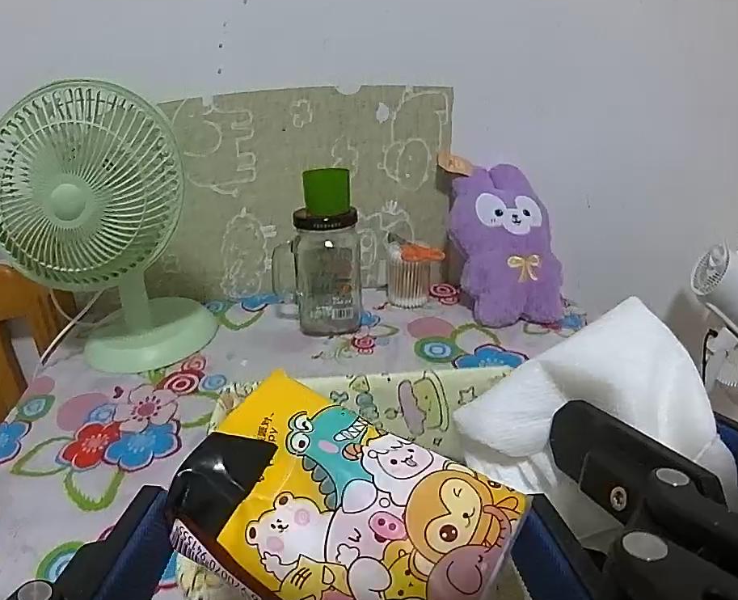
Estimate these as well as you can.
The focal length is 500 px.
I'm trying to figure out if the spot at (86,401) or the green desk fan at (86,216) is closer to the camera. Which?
green desk fan at (86,216)
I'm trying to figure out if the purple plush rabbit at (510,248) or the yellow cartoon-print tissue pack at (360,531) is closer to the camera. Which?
yellow cartoon-print tissue pack
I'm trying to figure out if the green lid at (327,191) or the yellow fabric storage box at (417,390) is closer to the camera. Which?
yellow fabric storage box
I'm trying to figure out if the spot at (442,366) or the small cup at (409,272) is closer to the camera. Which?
spot at (442,366)
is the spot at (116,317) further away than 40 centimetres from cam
Yes
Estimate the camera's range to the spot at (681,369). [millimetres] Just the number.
112
